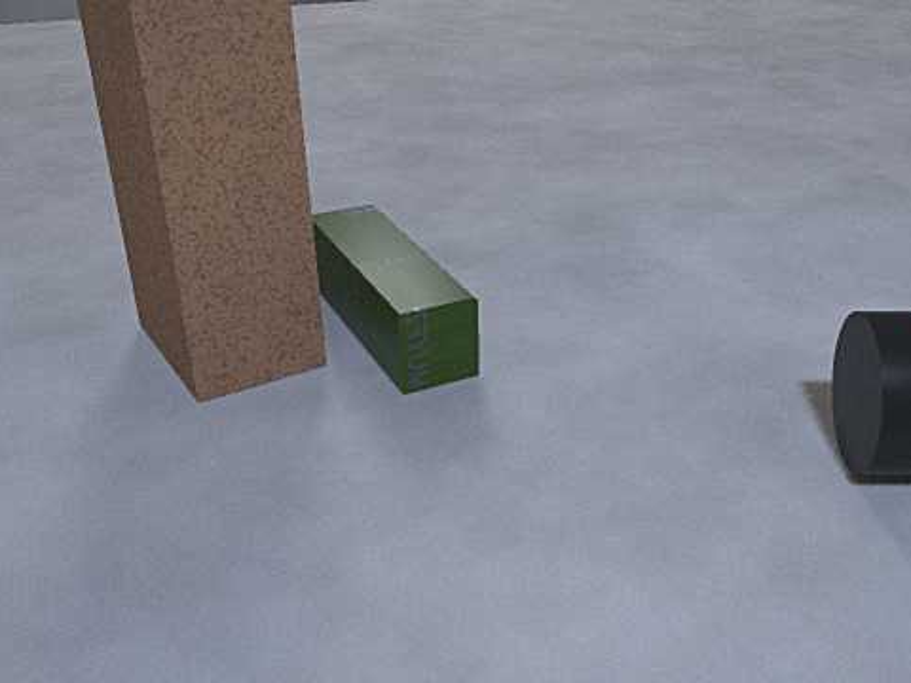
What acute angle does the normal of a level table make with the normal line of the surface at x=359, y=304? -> about 90 deg
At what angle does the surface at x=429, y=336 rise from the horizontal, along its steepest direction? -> about 90 deg
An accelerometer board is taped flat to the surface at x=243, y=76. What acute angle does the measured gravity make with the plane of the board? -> about 0 deg
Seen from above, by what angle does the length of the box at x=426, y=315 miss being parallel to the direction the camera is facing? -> about 24 deg
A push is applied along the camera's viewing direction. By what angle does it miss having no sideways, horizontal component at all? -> about 61 deg
